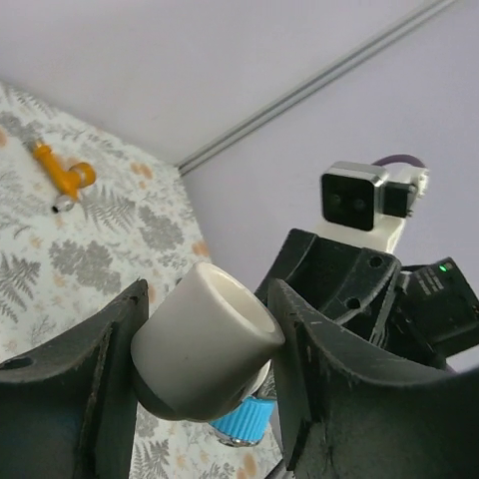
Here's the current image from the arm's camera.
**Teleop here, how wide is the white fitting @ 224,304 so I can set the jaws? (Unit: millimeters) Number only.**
45

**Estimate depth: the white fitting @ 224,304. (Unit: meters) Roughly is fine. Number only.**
0.10

